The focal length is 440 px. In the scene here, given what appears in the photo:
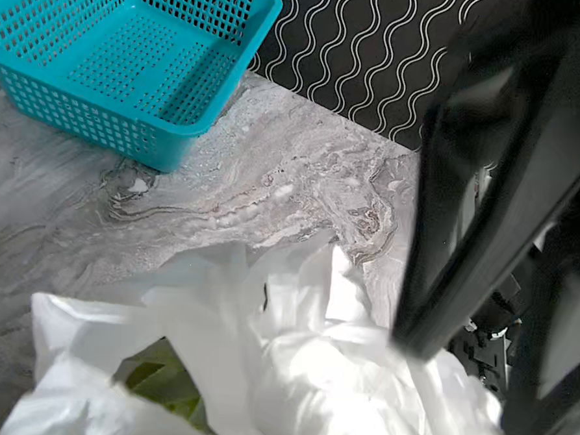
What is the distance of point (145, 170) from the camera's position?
1.774 ft

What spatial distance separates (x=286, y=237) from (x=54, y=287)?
9.59 inches

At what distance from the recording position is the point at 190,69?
0.666m

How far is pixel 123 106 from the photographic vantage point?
1.484 feet

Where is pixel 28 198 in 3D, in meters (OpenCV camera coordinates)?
(-0.263, -0.018, 0.478)

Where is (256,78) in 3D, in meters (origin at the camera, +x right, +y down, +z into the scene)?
(-0.049, -0.210, 0.709)

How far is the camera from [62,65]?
0.595 m

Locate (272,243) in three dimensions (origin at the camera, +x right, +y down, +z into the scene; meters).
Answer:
(-0.018, 0.028, 0.532)

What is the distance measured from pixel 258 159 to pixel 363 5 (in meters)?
0.271

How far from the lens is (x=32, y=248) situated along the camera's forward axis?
0.449 m

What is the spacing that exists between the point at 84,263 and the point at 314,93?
1.531ft

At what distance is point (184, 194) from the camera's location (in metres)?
0.536

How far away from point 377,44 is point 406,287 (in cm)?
62.0

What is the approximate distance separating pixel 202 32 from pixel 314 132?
24.3 cm

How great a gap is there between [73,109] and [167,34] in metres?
0.266

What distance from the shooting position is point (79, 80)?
59.1cm

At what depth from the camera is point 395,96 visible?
2.342ft

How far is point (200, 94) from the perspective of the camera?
0.642 m
